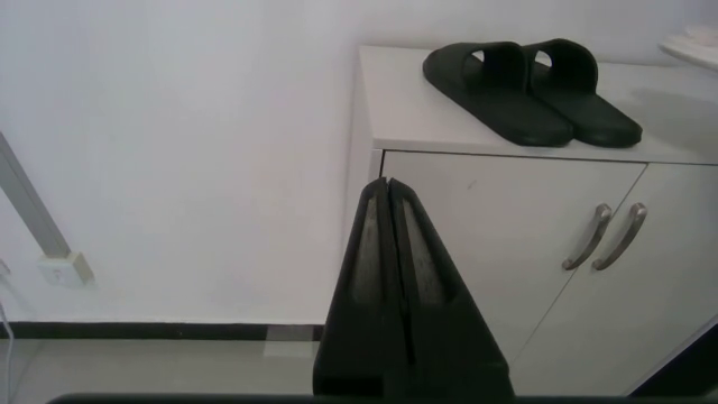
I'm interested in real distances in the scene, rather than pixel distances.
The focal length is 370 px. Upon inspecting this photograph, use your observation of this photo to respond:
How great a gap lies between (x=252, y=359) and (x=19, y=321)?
52.2cm

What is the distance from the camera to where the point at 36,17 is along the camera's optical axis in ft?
1.482

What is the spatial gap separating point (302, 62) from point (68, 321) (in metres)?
0.796

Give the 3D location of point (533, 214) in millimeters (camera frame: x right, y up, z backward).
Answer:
(164, -9, -340)

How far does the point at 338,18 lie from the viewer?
0.478m

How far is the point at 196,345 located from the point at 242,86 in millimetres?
640

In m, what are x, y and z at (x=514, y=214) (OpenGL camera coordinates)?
(0.145, -0.009, -0.337)

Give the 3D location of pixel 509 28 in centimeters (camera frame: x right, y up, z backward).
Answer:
(21.1, 24.7, -50.4)

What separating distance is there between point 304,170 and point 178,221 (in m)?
0.258

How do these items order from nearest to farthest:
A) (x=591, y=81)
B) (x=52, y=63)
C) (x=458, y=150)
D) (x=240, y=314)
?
(x=458, y=150), (x=591, y=81), (x=52, y=63), (x=240, y=314)

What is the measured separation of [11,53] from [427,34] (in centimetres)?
55.8

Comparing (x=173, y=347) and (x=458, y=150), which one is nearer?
(x=458, y=150)

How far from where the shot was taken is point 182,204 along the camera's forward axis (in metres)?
0.632

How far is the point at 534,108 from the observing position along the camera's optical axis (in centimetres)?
32.5

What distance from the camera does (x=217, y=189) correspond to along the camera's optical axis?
0.618m

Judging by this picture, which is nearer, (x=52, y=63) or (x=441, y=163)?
(x=441, y=163)

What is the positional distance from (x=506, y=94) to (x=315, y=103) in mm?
286

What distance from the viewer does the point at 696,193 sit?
13.51 inches

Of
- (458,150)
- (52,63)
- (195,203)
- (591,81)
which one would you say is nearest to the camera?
(458,150)

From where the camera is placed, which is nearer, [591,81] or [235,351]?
[591,81]

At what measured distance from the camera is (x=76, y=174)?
1.915 ft

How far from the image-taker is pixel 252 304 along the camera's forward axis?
80.7 centimetres

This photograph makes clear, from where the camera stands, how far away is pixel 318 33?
48.7 centimetres
